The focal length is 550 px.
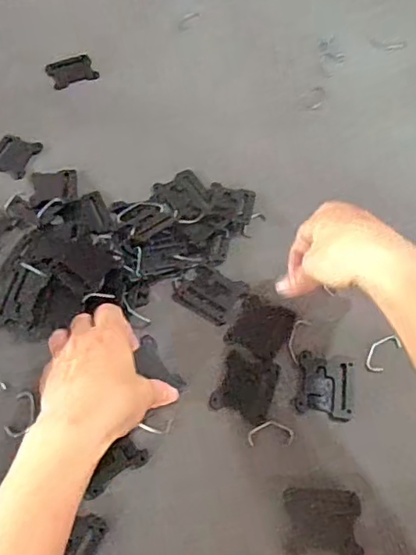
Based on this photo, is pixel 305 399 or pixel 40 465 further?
pixel 305 399

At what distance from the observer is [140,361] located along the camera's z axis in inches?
16.01

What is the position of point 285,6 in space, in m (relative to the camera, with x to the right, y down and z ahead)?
(0.096, -0.335, 0.702)

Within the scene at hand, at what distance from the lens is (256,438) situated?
39.5cm

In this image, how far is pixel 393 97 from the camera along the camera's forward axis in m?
0.597

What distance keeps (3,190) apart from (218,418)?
30.5 cm

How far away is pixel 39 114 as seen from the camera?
59.6 centimetres

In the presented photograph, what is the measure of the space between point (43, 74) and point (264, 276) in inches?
14.34

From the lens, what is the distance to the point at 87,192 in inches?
20.72

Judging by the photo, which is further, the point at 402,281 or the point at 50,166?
the point at 50,166

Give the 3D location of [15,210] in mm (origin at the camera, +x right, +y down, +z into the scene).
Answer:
(-177, -61, 505)

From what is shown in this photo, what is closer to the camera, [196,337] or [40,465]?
[40,465]

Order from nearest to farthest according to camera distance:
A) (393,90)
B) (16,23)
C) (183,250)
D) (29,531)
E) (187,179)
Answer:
(29,531)
(183,250)
(187,179)
(393,90)
(16,23)

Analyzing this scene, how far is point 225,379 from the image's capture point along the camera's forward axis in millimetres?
422

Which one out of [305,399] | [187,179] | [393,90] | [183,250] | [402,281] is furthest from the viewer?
[393,90]

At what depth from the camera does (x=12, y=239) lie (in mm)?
492

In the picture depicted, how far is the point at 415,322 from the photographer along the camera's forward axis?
31.3 cm

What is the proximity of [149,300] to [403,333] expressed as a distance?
0.214m

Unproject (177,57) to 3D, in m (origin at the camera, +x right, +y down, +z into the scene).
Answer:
(-0.035, -0.250, 0.640)

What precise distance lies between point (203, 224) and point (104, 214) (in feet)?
0.306

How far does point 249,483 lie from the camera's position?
37.6 centimetres

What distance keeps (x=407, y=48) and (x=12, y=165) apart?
44.3cm

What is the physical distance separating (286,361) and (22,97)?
41.0 centimetres
